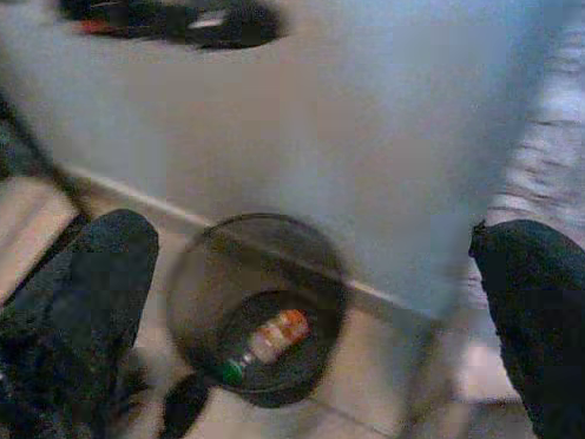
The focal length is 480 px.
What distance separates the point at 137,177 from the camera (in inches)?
34.20

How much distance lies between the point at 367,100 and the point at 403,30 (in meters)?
0.09

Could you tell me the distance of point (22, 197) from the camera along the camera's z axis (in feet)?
3.12

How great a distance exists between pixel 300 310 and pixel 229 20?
66.6 centimetres

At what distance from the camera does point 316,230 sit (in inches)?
29.24

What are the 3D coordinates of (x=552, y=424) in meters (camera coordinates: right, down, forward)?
(0.040, 0.032, 0.077)

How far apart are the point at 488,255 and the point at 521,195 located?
0.15m

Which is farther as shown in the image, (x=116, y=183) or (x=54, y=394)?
(x=116, y=183)

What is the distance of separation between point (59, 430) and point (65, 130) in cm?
88.4

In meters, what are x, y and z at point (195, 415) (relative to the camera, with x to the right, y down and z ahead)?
(-0.155, 0.312, 0.770)

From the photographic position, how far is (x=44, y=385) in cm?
6.1

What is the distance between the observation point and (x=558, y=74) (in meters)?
0.20

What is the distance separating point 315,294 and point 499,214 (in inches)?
23.79

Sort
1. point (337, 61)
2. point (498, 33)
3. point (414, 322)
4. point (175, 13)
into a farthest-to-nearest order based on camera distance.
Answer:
point (414, 322) > point (337, 61) > point (498, 33) > point (175, 13)

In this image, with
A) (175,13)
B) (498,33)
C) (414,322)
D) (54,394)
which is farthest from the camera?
(414,322)

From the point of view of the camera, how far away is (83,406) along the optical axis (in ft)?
0.22

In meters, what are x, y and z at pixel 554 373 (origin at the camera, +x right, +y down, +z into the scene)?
(0.041, 0.024, 0.077)

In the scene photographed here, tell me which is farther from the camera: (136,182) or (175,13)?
(136,182)

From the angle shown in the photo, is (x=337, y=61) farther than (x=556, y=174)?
Yes

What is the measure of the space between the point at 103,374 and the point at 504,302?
0.233ft

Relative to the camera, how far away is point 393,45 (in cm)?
40.1

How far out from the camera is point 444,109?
0.43 m

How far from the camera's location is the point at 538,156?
21.9 centimetres
